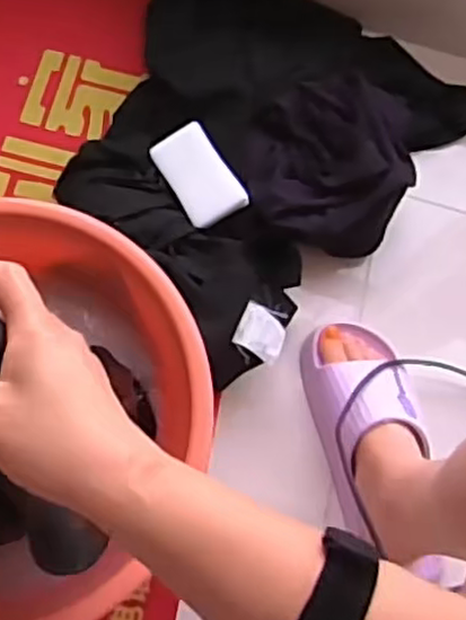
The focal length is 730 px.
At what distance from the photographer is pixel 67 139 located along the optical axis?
0.847 meters

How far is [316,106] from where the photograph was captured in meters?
0.818

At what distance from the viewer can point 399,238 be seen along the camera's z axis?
1427 millimetres

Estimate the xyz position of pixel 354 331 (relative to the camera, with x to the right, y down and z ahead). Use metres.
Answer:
(0.126, 0.020, 0.818)

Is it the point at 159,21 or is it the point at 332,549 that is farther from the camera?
the point at 159,21

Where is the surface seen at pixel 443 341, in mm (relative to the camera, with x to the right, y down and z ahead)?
(393, 52, 1493)

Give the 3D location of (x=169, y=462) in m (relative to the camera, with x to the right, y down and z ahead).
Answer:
(-0.030, 0.067, 0.337)

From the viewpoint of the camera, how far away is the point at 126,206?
0.758 metres

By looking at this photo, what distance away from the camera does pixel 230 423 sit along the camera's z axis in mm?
799

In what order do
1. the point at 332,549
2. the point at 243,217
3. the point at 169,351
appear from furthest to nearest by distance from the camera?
the point at 243,217
the point at 169,351
the point at 332,549

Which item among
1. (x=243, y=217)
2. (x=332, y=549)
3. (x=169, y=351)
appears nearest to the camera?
(x=332, y=549)

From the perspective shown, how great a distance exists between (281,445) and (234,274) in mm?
189

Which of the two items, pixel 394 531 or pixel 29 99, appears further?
pixel 29 99

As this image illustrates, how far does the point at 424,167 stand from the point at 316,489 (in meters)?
0.735

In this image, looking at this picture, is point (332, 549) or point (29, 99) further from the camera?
point (29, 99)

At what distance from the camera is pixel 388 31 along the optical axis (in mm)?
1019

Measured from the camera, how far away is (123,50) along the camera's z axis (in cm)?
91.2

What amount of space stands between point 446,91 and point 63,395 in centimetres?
76.5

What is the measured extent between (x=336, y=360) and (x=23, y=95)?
48.2 cm

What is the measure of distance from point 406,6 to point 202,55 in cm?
32.7

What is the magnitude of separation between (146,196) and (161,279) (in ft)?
0.498

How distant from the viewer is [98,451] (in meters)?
0.330

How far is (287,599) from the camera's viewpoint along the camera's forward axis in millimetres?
311
